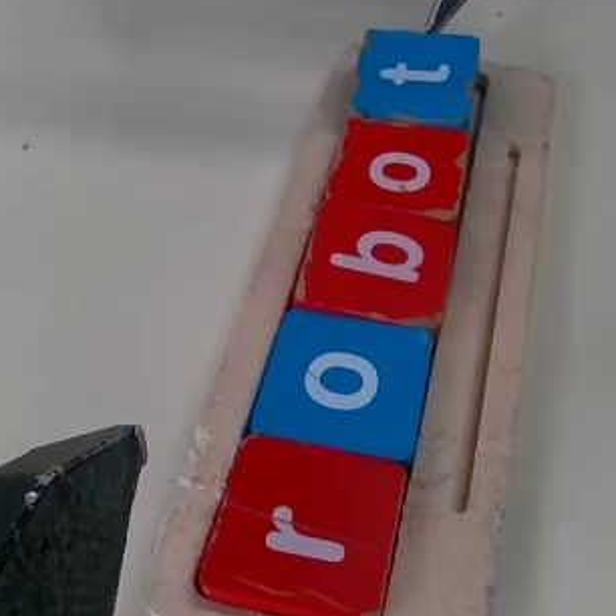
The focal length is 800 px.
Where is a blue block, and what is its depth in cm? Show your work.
Location: (347, 381)
Endpoints: (267, 369), (423, 397)
Apparent size = sqrt((423 - 267)^2 + (397 - 369)^2) = 158 px
Physical size ≈ 3.2 cm
Distance from the camera = focal length * physical size / apparent size = 800 * 3.2 / 158 = 16.2 cm
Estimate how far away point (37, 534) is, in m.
0.07
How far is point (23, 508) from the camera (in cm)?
7.1
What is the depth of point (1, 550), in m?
0.07
